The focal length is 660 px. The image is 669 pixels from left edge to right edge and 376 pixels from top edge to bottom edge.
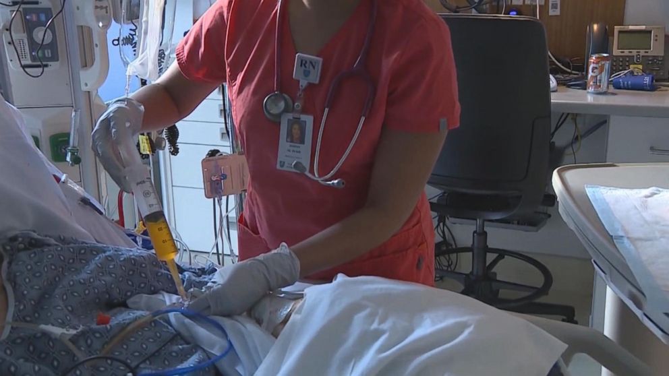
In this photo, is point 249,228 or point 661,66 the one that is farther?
point 661,66

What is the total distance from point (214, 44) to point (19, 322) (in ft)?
2.18

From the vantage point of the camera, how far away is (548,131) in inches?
77.5

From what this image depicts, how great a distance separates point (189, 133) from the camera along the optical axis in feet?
9.43

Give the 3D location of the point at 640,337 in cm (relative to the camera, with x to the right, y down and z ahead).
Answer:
(50, 24, 108)

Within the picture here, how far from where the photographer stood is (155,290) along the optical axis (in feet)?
3.29

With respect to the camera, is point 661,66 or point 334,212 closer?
point 334,212

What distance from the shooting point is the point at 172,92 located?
4.51ft

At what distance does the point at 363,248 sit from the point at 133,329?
40cm

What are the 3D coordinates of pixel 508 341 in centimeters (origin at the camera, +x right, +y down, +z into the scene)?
(19, 16, 71)

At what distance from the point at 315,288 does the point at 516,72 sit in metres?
1.28

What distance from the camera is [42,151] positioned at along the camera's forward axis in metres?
1.71

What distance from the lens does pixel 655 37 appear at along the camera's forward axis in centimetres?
243

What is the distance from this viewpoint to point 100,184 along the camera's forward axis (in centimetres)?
179

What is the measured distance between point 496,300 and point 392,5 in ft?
4.78

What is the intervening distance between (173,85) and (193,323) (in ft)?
2.17

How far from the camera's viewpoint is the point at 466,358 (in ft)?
2.25

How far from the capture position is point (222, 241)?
2.66 meters

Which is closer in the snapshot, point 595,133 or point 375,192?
point 375,192

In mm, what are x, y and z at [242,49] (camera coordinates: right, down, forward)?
(-170, -256, 1223)

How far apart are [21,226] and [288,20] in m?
0.57

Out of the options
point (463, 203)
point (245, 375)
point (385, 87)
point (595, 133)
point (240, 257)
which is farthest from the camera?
point (595, 133)

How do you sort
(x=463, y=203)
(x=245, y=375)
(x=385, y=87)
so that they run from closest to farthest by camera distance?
(x=245, y=375), (x=385, y=87), (x=463, y=203)
